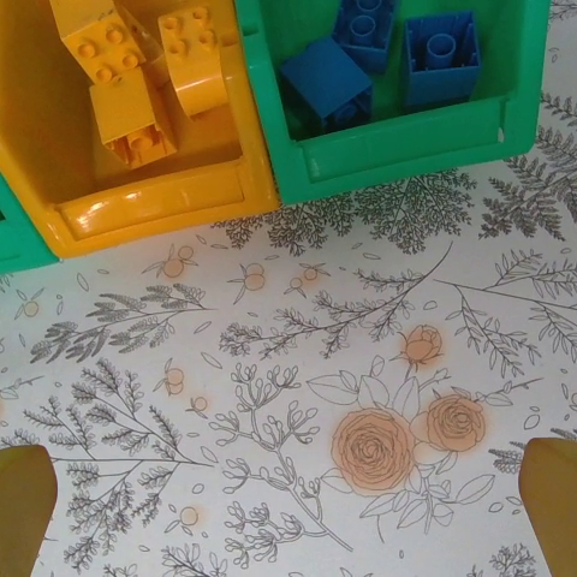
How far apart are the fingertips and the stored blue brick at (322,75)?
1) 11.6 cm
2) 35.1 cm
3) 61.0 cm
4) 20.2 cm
4

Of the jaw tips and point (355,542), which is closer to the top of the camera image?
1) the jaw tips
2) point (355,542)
1

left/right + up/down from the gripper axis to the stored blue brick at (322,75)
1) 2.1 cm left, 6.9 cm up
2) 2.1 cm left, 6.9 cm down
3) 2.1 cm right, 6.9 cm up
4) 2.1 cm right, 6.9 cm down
3

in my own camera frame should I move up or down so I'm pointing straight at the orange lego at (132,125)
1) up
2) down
1

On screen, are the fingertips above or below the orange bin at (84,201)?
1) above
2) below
2

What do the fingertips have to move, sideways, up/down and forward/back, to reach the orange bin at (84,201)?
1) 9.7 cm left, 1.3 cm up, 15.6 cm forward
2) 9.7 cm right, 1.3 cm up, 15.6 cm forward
1

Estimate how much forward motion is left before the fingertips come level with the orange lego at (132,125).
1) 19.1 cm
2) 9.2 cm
1

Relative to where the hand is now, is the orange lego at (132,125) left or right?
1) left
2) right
1

